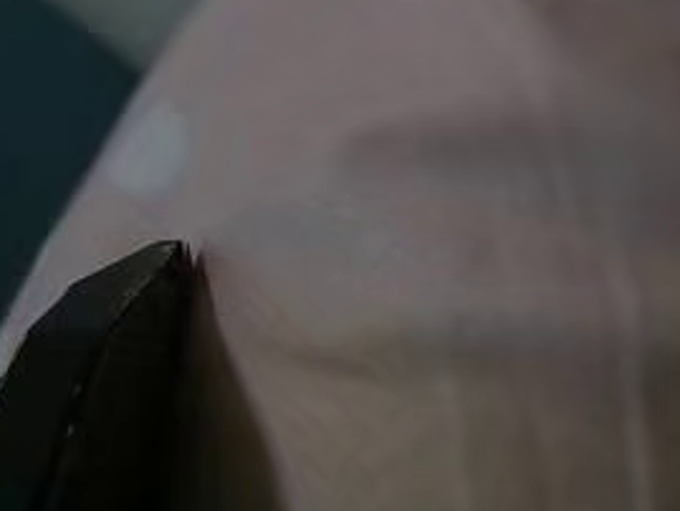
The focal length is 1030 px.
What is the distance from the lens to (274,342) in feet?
0.321

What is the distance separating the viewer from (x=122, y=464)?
88 millimetres

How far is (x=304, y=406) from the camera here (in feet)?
0.306

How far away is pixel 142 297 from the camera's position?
0.315ft

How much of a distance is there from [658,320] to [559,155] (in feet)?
0.055

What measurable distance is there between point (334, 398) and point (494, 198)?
2.2 centimetres

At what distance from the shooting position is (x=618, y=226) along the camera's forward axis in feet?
0.290

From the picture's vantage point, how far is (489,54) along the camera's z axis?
96 millimetres

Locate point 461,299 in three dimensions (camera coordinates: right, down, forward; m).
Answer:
(0.010, 0.004, 0.087)

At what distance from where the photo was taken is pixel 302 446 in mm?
92

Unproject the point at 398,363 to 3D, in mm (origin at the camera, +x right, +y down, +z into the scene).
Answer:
(5, 9, 88)

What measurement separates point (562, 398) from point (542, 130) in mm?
24

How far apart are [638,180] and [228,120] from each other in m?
0.052

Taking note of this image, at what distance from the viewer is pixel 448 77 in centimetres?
9.7

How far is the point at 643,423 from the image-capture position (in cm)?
8.4

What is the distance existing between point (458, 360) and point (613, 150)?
0.024 metres

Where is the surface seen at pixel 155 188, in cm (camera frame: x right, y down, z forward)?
(-2.3, -0.9, 12.9)
